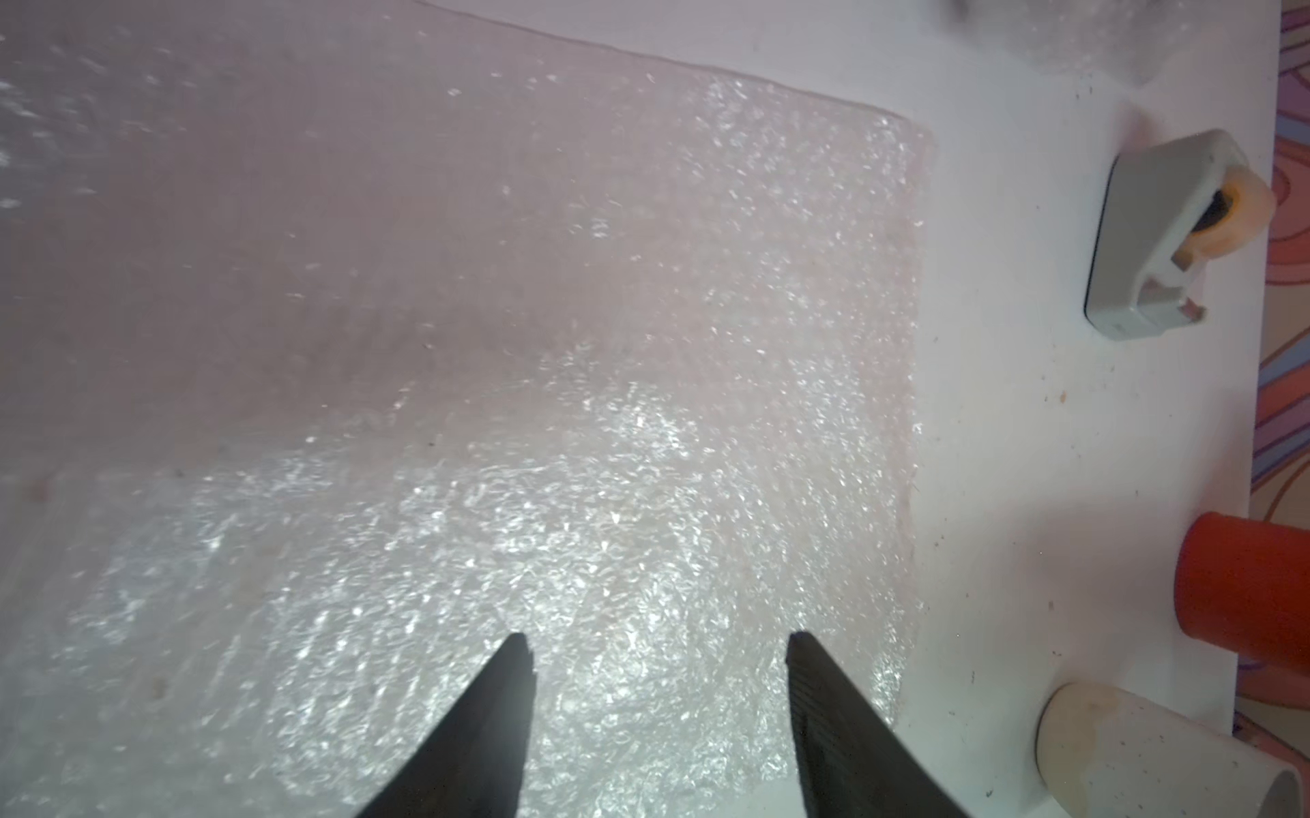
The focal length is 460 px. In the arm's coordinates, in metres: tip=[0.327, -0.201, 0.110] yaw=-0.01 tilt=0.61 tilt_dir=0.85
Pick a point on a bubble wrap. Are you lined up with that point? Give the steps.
Bubble wrap: at (566, 425)
Where the gripper would land if lowered vertically: (558, 536)
Offset right in the picture ≈ 0.003 m
Offset up in the picture ≈ 0.040 m
Picture right, in the arm's axes = (cos(yaw), sin(yaw)) = (cos(-0.01), sin(-0.01)) = (1.000, -0.010)
Picture up, in the arm's axes = (-sin(yaw), cos(yaw)) = (0.010, 1.000)
Move = offset right * picture right + offset up * picture up = 0.003 * (1.000, -0.010) + 0.040 * (0.010, 1.000) = (0.003, 0.040) m
Goal = tip + move = (0.327, -0.201) + (0.003, 0.040) = (0.330, -0.161) m
Distance to move = sqrt(0.003^2 + 0.040^2) = 0.040 m
Lined up (within 0.02 m)? 0.040 >= 0.02, so no
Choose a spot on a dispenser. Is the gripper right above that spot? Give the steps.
Dispenser: at (1149, 233)
Where the gripper would land if lowered vertically: (558, 536)
Offset right in the picture ≈ 0.363 m
Offset up in the picture ≈ 0.145 m
Picture right, in the arm's axes = (cos(yaw), sin(yaw)) = (cos(-0.01), sin(-0.01)) = (1.000, -0.010)
Picture up, in the arm's axes = (-sin(yaw), cos(yaw)) = (0.010, 1.000)
Move = offset right * picture right + offset up * picture up = 0.363 * (1.000, -0.010) + 0.145 * (0.010, 1.000) = (0.364, 0.141) m
Goal = tip + move = (0.327, -0.201) + (0.364, 0.141) = (0.691, -0.060) m
Distance to move = sqrt(0.364^2 + 0.141^2) = 0.390 m
Lined up (within 0.02 m)? 0.390 >= 0.02, so no
